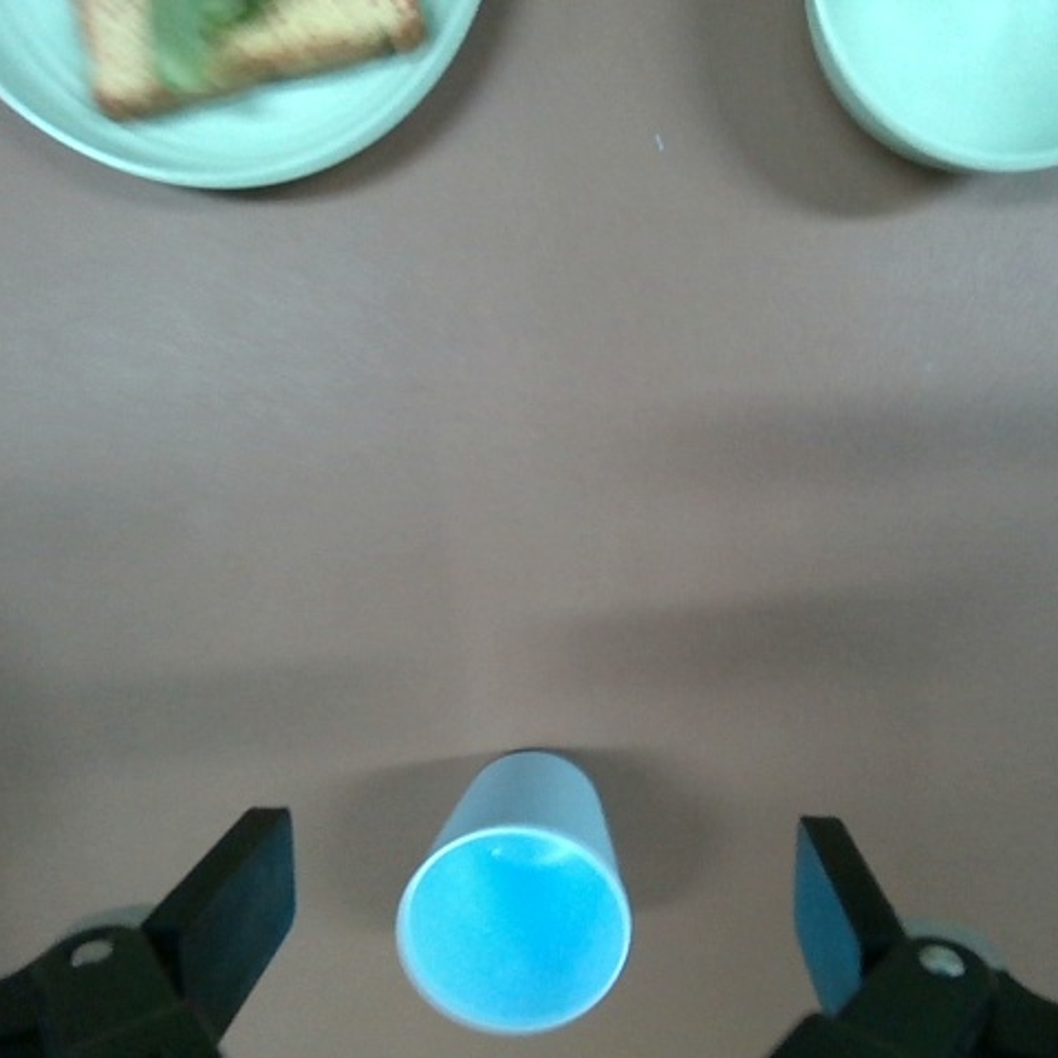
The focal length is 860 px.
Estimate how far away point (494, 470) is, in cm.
33.7
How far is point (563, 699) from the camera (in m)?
0.356
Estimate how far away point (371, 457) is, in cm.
33.4
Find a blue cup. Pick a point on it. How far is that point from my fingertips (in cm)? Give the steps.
Where the fingertips would meet: pixel (546, 861), depth: about 16.4 cm
Blue cup: pixel (516, 922), depth: about 33.5 cm
Forward = object depth - fingertip depth = 33.5 - 16.4 = 17.1 cm
Right of the fingertips: about -2.2 cm
Down from the fingertips: about 8.9 cm
Total distance = sqrt(forward^2 + right^2 + down^2) = sqrt(17.1^2 + (-2.2)^2 + 8.9^2) = 19.4 cm
